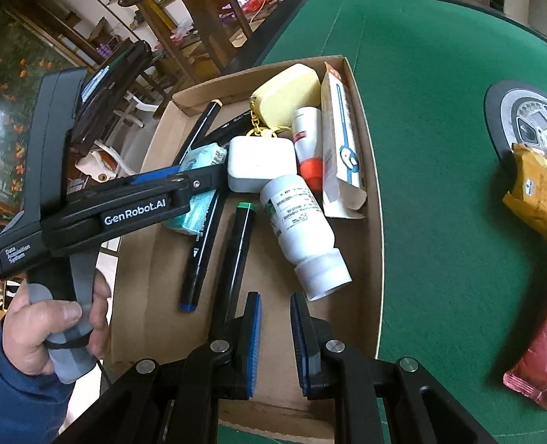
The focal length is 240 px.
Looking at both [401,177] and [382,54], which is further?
[382,54]

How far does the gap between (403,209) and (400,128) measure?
0.260ft

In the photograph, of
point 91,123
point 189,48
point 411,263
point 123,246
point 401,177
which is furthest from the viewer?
point 189,48

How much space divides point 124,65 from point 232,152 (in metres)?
1.582

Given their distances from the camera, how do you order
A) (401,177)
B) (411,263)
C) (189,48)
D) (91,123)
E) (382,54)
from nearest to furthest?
(411,263), (401,177), (382,54), (91,123), (189,48)

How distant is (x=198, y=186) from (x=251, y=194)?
48 mm

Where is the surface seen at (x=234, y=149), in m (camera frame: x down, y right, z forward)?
(-0.052, -0.028, 0.167)

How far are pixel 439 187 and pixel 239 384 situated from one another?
182 mm

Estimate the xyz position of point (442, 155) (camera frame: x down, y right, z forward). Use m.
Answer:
(-0.057, 0.138, 0.159)

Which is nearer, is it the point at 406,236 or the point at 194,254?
the point at 406,236

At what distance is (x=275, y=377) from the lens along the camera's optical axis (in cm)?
14.4

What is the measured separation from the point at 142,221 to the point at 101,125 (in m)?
1.458

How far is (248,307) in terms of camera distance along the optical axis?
102 mm

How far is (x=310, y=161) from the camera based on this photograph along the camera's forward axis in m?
0.166

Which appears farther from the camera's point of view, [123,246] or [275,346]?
[123,246]

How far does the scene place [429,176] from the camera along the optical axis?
15.8 cm

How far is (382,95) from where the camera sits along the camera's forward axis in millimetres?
201

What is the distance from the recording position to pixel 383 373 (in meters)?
0.064

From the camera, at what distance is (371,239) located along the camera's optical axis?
0.135 metres

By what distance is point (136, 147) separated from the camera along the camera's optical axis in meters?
1.888

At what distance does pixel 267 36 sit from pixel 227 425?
1.605 ft

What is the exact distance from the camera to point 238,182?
170 millimetres

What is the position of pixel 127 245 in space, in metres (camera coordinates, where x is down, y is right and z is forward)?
(0.021, -0.137, 0.197)
